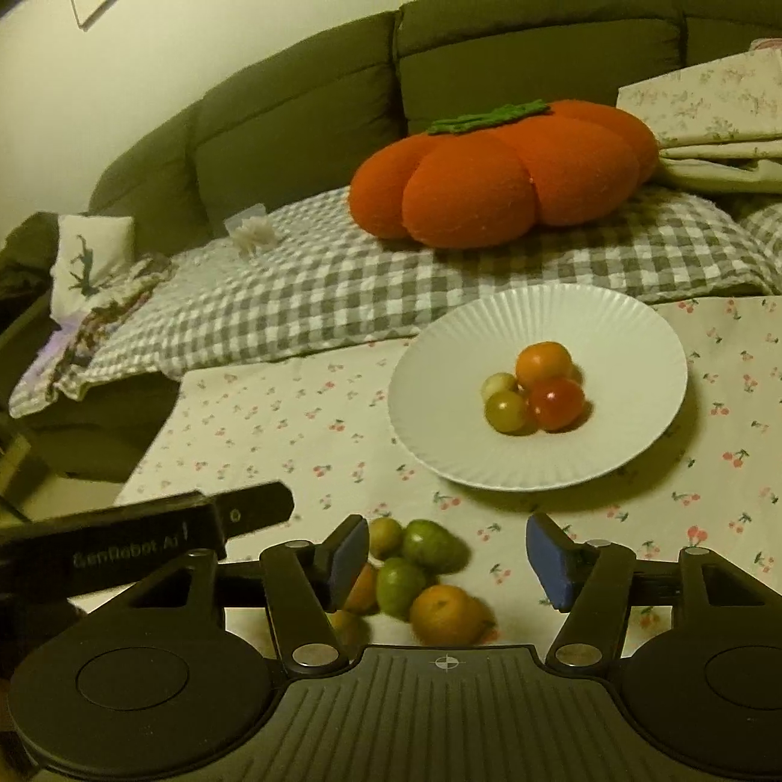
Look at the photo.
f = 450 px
Query: I'm about to grab one of the loose fruits. How wide is it? A rough figure will do.
Result: 3 centimetres.
Query: How far does one of the loose fruits extend at its longest? A rough figure will do.
Result: 4 centimetres.
Query: What depth would a depth sensor at the camera report for the loose fruits? A rough figure will do.
Result: 24 centimetres.
